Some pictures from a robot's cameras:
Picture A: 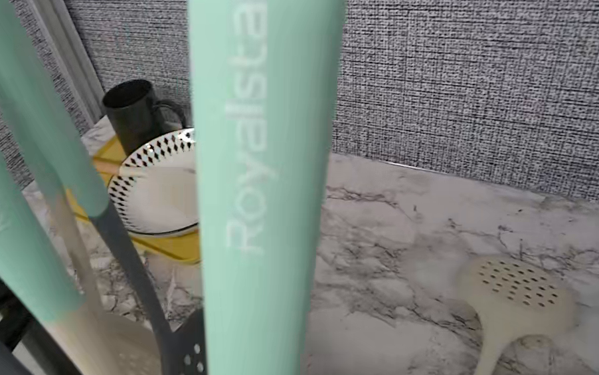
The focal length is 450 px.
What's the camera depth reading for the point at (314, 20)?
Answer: 44 mm
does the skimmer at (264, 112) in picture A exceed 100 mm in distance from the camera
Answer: no
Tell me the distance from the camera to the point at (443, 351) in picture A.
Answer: 447 mm
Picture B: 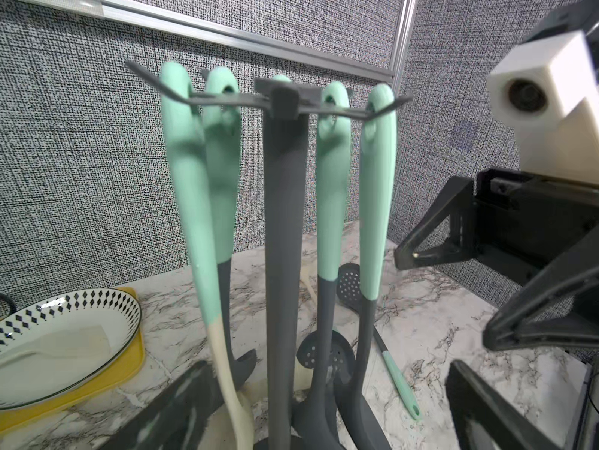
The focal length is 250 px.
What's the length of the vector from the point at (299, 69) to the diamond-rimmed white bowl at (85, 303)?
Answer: 645 mm
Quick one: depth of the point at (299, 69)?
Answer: 638 mm
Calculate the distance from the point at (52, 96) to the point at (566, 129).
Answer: 664 mm
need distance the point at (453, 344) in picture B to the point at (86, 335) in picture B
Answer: 669 mm
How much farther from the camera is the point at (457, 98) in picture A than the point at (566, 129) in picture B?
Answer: 439 mm
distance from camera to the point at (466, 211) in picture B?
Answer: 185 mm
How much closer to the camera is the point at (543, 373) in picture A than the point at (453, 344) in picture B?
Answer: 64 mm
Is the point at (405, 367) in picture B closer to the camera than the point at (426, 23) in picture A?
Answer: yes
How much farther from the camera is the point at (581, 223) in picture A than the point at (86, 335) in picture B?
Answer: 79 mm
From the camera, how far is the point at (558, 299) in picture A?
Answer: 460 mm
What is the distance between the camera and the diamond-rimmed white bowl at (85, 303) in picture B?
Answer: 497 mm
